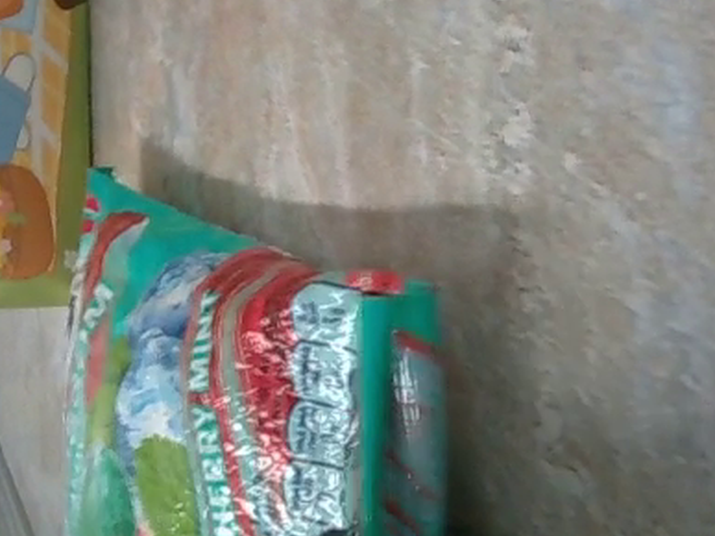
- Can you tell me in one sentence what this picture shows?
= A shiny green and red packet lies on a mottled beige surface, with part of a colourful illustrated item at the upper left.
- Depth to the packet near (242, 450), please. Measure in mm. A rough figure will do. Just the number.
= 102
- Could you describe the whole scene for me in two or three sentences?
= A glossy packet in green, red and silver rests on a beige and grey streaked surface, casting a soft shadow beside it. At the upper left, part of a flat item with cartoon-like pictures and a green border comes into view. The rest of the surface is mostly bare.
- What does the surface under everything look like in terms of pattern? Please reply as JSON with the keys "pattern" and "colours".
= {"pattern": "mottled, streaky, stone-like", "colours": ["beige", "grey", "white"]}
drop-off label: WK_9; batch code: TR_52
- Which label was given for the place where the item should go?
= The drop-off label is WK_9.
